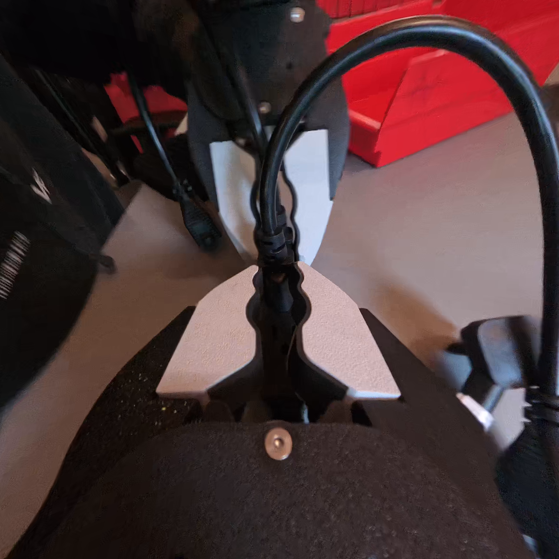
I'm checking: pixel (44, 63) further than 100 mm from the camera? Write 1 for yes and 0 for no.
1
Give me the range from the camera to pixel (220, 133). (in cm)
14.0 cm
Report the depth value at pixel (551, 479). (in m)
0.092 m
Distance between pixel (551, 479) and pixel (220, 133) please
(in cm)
22.4 cm
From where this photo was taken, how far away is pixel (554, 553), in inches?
3.4 in
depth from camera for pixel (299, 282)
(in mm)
108 mm
